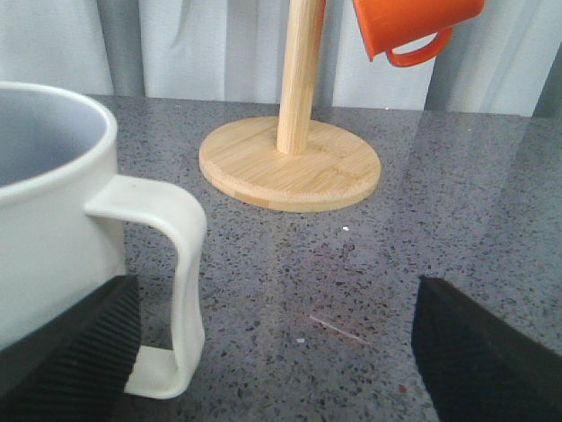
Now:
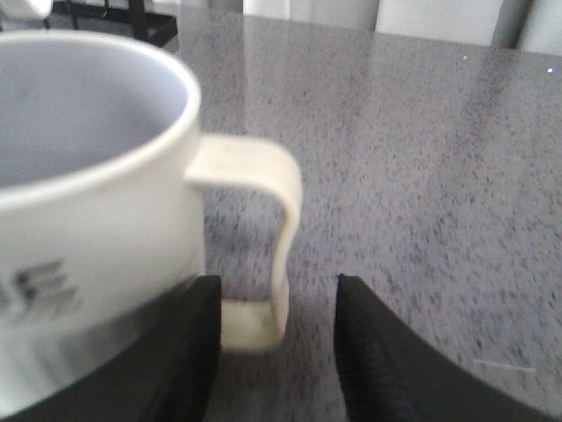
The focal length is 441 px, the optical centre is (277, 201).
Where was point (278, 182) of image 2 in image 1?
moved
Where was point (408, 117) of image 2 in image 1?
out of view
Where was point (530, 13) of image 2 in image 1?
[141, 59]
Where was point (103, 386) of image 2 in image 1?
on the gripper
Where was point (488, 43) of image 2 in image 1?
[111, 91]
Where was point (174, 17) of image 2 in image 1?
out of view
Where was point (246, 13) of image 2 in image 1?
out of view
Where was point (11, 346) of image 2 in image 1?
out of view
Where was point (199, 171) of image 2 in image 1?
moved
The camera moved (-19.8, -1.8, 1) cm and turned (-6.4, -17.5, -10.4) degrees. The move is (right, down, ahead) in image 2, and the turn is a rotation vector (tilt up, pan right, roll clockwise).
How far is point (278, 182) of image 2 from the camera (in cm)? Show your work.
In image 1: it moved, so can't triangulate
Depth ≈ 10.6 cm
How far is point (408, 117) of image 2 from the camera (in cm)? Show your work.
In image 1: out of view, so can't triangulate
Depth ≈ 30.4 cm
